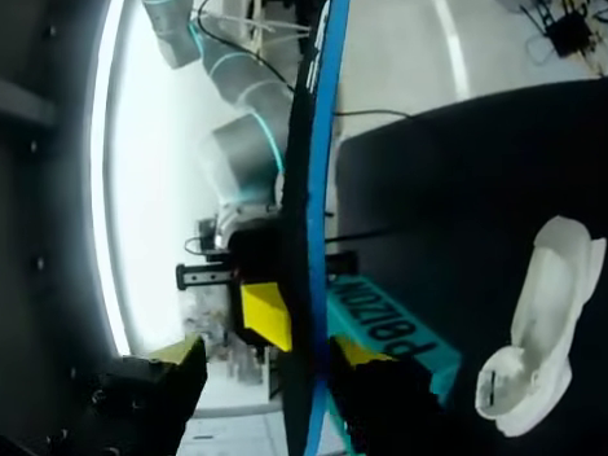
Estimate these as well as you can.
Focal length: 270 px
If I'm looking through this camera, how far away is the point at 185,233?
9.3 ft

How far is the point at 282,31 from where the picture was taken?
8.5 ft

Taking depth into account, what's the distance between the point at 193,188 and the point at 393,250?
8.7 ft

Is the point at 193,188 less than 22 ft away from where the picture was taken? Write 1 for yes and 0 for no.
1

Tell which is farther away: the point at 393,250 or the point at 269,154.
The point at 393,250

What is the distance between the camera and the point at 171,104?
8.5 ft

